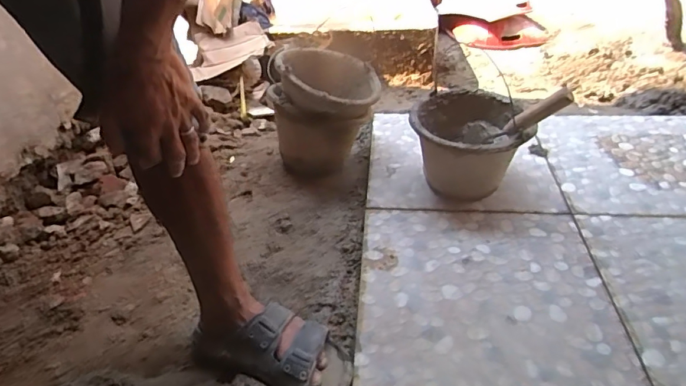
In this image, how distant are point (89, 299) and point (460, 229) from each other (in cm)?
66.3

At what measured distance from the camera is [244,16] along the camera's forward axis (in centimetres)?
148.3

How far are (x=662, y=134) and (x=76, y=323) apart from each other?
4.122 feet

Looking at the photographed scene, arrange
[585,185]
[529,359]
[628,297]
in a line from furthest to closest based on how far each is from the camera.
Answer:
[585,185] → [628,297] → [529,359]

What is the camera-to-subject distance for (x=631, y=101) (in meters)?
1.44

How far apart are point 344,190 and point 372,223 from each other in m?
0.15

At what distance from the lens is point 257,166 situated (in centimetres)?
110.2

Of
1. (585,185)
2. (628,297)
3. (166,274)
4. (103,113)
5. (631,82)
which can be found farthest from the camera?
(631,82)

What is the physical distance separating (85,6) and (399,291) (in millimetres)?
579

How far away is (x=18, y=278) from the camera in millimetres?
831

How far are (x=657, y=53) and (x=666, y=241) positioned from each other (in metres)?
1.22

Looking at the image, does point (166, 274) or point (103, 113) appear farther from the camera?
point (166, 274)

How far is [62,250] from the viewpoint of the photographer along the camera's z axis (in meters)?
0.88

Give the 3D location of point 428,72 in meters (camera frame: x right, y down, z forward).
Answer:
(0.280, -0.392, 1.512)

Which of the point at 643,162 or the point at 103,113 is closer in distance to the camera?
the point at 103,113

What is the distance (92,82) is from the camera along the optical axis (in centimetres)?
46.8

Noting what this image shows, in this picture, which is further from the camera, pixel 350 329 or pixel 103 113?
pixel 350 329

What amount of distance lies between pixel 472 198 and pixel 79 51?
0.76m

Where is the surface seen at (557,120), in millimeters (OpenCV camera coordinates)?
(526, -177, 1138)

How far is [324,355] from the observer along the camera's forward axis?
0.68 metres

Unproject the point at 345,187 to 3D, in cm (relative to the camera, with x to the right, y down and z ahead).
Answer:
(0.5, -1.1, 102.1)

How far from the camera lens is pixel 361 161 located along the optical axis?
42.58 inches

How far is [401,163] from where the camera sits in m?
1.04
